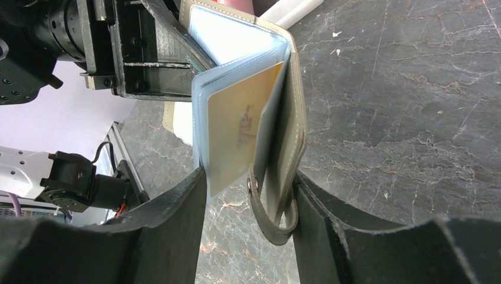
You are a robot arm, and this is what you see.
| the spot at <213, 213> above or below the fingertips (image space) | below |
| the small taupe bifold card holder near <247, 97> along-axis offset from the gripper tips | 1.5 cm |
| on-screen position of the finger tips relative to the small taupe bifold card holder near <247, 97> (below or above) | below |
